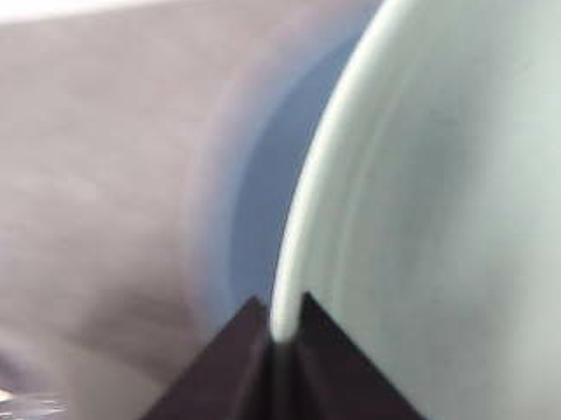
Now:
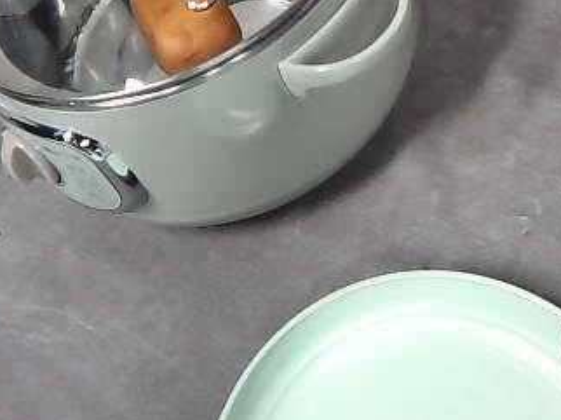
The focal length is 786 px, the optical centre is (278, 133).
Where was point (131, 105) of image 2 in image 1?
out of view
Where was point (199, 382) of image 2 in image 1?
out of view
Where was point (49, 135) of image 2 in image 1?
out of view
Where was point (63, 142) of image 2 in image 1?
out of view
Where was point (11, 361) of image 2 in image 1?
out of view
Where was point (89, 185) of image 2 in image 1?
out of view
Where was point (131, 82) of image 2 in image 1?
out of view
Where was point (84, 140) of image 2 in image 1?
out of view
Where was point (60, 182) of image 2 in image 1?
out of view
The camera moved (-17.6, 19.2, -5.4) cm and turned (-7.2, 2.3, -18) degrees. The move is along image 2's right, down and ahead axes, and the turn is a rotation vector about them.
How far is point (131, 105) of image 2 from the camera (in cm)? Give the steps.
Match in image 1: out of view, so can't triangulate
Estimated depth ≈ 35.5 cm
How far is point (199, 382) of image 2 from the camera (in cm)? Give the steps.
Match in image 1: out of view, so can't triangulate
Estimated depth ≈ 41.4 cm
